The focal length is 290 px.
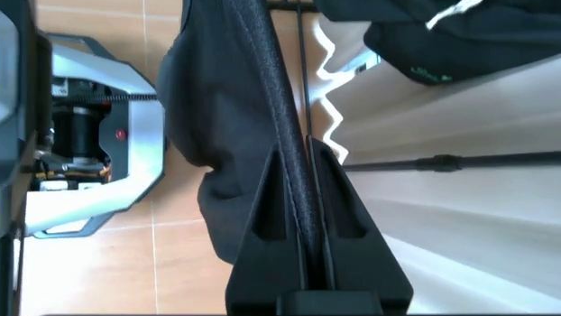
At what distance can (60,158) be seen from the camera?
2.739 ft

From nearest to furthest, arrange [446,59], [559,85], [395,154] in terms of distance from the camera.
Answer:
[559,85], [446,59], [395,154]

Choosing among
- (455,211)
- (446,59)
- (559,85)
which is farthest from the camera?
(455,211)

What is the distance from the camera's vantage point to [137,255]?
1105 millimetres

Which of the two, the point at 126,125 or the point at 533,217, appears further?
the point at 126,125

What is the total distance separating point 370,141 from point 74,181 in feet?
3.400

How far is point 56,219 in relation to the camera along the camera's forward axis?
81.9 centimetres

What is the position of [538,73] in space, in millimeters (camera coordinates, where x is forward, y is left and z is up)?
(523, -465, 152)

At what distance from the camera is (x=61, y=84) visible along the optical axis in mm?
841

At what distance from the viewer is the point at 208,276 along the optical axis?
1.178 m

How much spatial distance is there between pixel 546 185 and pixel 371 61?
65.9 cm

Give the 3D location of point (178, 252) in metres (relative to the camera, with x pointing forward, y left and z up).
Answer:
(1.147, 0.409, -0.376)

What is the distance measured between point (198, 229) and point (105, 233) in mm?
340

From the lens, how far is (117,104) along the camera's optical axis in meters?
0.877

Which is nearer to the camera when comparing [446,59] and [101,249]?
[446,59]

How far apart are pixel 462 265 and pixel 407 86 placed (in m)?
0.526

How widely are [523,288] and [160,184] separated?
1113 mm

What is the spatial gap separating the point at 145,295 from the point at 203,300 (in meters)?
0.222

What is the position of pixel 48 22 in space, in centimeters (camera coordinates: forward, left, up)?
(102.2, 83.4, 48.7)

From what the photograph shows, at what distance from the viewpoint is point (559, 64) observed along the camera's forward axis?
1.622 feet

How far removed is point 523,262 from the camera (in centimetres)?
57.5

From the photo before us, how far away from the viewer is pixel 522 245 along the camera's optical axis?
1.956 feet
